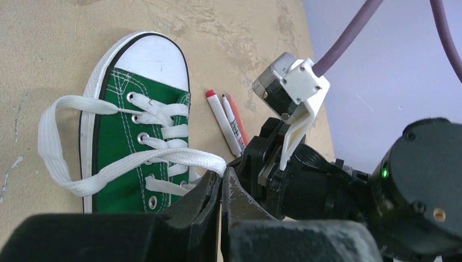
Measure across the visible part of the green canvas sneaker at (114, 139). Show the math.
Actual size ≈ 12.1 cm
Edges: (51, 177), (189, 96)
Apparent size = √((189 − 51)² + (177 − 96)²) = 160 px
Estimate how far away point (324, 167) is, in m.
0.19
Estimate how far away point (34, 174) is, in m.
0.16
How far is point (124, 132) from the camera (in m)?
0.18
